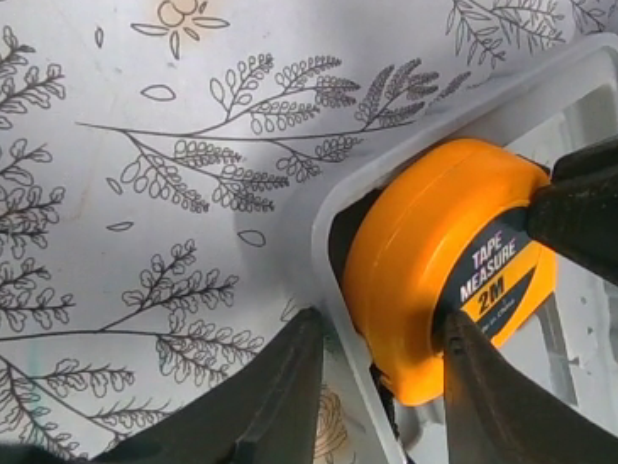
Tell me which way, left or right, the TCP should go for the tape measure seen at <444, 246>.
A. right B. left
A.
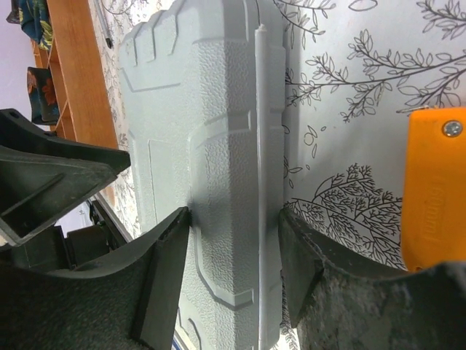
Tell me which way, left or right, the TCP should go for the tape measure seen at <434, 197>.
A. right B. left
A.
